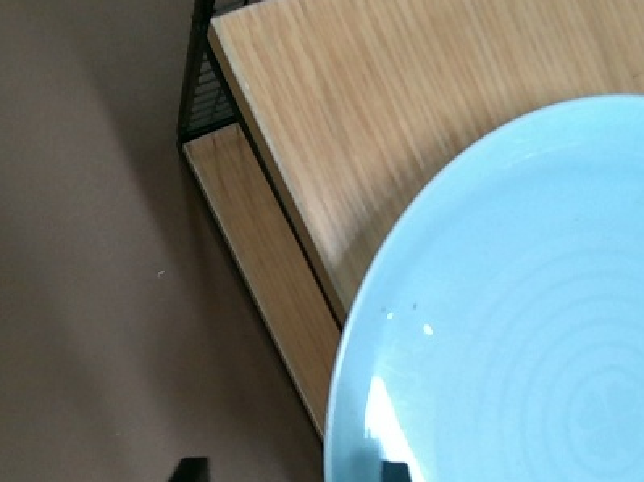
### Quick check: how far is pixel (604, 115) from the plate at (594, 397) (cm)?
About 8 cm.

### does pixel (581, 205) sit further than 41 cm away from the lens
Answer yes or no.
No.

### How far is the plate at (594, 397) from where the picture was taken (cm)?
About 18 cm.

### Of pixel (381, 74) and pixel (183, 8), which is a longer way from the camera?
Pixel (183, 8).

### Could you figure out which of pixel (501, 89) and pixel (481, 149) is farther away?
Pixel (501, 89).

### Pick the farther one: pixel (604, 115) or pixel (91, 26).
Pixel (91, 26).

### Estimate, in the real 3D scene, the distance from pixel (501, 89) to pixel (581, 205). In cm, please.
About 4 cm.

